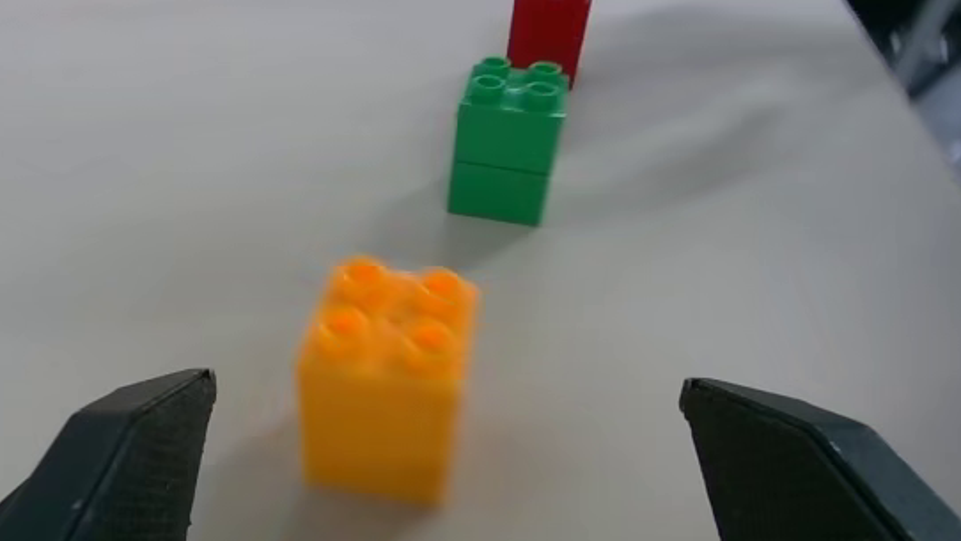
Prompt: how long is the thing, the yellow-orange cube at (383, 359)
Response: about 48 mm

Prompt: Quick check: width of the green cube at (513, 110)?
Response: about 31 mm

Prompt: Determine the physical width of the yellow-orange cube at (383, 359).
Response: about 31 mm

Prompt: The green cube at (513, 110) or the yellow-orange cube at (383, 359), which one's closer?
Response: the yellow-orange cube

